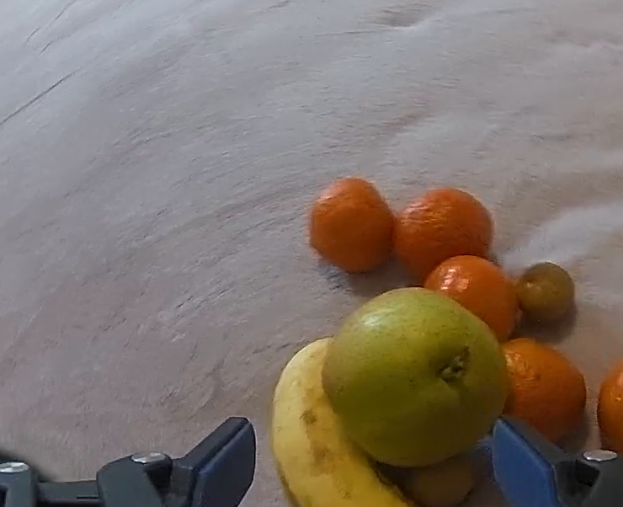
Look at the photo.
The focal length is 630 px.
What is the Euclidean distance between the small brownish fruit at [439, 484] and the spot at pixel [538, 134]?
22.7 centimeters.

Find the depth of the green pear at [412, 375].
19.1 centimeters.

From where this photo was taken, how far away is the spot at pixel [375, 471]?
22.0 centimeters.

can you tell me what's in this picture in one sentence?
a gripper's two jaws are near a pile of fruit on a pale, soft-looking cloth, with a big green fruit, a banana, several orange citrus fruits and a couple of small brownish ones.

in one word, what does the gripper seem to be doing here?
grasping

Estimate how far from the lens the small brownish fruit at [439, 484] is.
21.7 centimeters.

